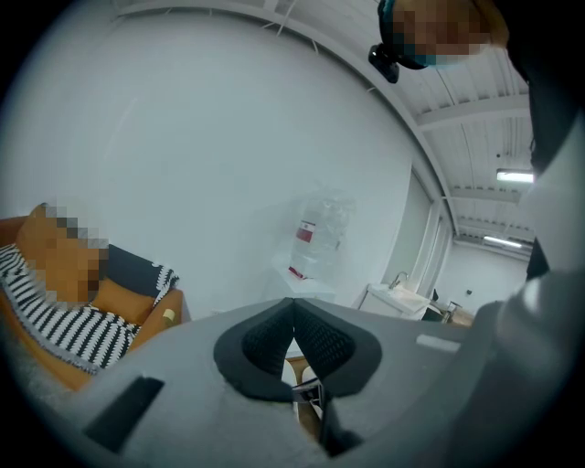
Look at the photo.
Measured from the camera, the point at (267, 213) is 81 cm away.
Of the point at (225, 115) and the point at (358, 265), nearest the camera position is the point at (225, 115).
Seen from the camera, the point at (285, 270) lies at a depth of 80 cm.
The point at (413, 235) lies at roughly 193 cm from the camera.
The point at (351, 238) is at a depth of 109 cm.
The point at (358, 265) lies at a distance from the point at (324, 159) of about 96 cm.
The point at (324, 159) lies at roughly 89 cm from the camera.
